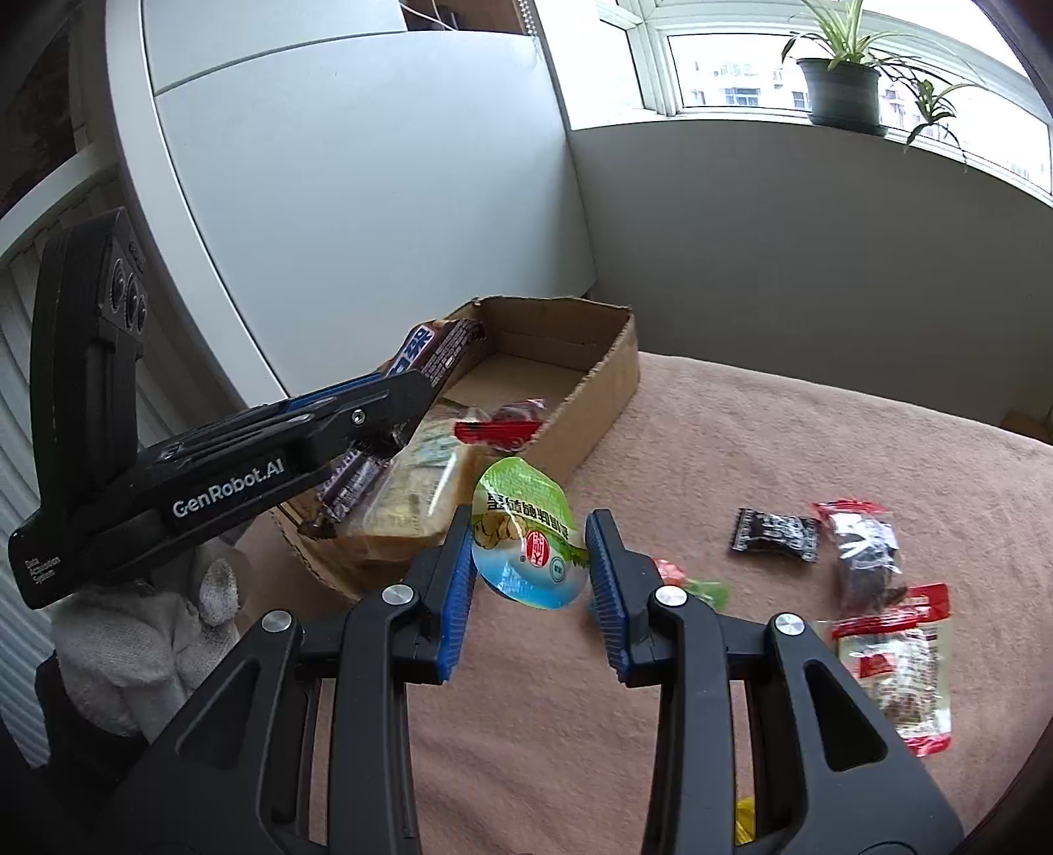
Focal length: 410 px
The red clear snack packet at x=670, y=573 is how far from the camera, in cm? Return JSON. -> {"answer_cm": 17.6}
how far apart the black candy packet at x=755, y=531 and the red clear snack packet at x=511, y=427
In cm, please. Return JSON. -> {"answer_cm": 14.6}
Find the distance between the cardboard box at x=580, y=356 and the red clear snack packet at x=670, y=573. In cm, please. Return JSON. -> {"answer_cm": 19.9}
